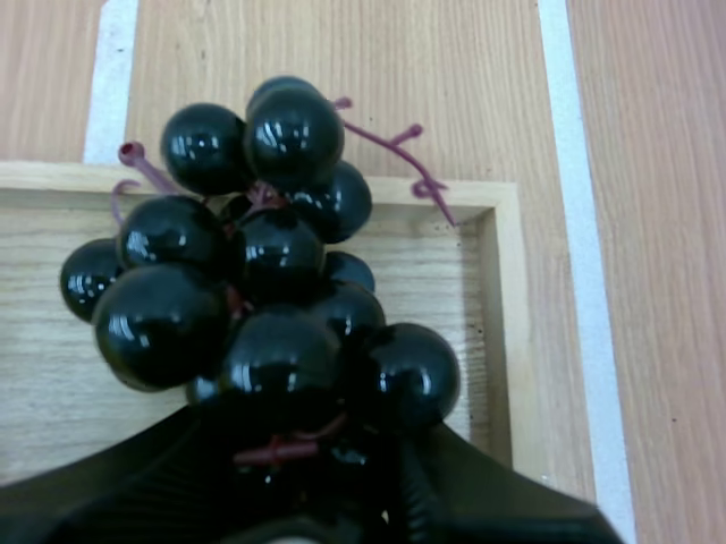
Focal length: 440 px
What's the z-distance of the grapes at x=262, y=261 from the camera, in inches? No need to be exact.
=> It's 3 inches away.
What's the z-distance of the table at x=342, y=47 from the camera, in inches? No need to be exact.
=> It's 6 inches away.
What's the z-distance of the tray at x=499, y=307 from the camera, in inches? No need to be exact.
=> It's 5 inches away.
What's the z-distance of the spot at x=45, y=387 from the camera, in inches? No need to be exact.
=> It's 5 inches away.
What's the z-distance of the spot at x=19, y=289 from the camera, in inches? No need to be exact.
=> It's 5 inches away.
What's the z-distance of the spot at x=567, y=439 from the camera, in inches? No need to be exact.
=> It's 6 inches away.
